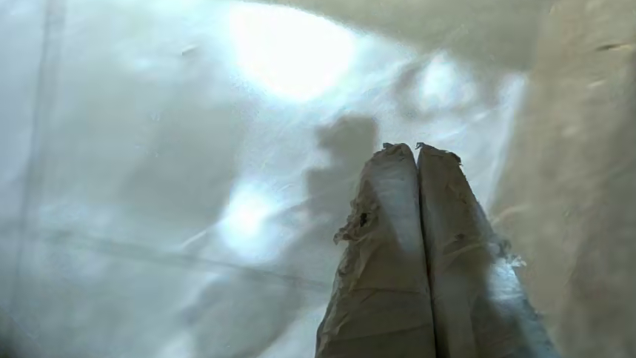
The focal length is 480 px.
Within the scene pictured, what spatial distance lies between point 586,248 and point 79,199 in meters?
0.543

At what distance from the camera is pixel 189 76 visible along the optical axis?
560mm

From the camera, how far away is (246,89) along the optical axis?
1.849ft

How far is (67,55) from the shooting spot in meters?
0.557

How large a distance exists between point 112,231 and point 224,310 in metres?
0.163

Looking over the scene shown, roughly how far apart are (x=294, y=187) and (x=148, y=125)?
178 mm

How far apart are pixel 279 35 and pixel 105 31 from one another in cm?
18.6

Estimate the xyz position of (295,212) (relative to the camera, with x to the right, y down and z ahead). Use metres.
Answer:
(-0.026, 0.041, 0.590)

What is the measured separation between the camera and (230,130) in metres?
0.572

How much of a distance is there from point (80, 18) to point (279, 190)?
11.11 inches

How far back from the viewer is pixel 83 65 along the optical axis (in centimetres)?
55.8

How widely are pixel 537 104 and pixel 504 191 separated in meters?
0.110

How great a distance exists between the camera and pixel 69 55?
1.826 ft

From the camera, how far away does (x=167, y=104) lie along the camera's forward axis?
565mm

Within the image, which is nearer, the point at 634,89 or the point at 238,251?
the point at 634,89

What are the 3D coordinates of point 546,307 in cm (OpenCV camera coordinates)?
(21.4, 12.1, 42.6)

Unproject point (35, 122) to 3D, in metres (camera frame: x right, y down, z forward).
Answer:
(-0.312, -0.062, 0.571)

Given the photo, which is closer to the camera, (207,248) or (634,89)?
(634,89)

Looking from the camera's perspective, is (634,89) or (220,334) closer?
(634,89)

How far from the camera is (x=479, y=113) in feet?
1.866

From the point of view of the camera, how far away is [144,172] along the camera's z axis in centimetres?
58.1
